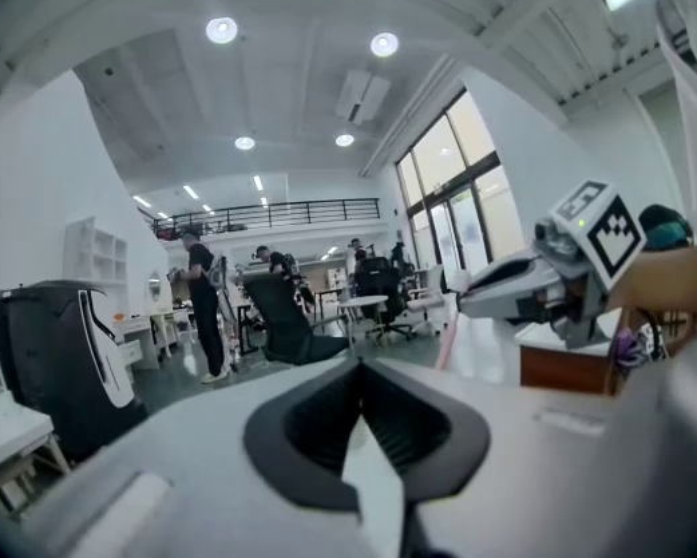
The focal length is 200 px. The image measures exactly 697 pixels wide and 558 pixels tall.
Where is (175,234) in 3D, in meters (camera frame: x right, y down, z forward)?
(-5.299, -1.245, 5.002)

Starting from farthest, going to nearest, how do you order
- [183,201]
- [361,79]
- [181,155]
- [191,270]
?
1. [183,201]
2. [181,155]
3. [361,79]
4. [191,270]

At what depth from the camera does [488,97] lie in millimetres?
2235

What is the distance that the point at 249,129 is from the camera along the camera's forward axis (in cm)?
424.6

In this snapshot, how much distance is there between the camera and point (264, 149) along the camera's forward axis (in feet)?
16.40

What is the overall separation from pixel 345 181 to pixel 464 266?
15.389 feet

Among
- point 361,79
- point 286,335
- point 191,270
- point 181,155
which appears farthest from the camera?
point 181,155

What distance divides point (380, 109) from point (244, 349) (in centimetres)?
629.0

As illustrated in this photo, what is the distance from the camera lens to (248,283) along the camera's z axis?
1.24 m

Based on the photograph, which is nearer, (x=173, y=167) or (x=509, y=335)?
(x=509, y=335)

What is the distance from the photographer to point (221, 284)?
206.3 cm

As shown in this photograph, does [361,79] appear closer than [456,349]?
No

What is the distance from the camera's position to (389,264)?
87.86 inches

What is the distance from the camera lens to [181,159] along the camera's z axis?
4409 millimetres

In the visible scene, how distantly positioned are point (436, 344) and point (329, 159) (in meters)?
6.24

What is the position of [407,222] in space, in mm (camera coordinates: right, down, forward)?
(1840, -1742, 5968)

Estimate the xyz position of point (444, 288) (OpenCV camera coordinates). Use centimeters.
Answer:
(259.9, 28.2, 514.6)

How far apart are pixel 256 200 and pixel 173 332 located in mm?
5697

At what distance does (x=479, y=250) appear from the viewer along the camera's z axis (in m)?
3.91

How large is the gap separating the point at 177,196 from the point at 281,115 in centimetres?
491.3

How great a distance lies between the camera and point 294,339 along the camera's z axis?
1.22 metres

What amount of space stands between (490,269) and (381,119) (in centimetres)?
634.6

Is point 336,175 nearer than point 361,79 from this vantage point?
No
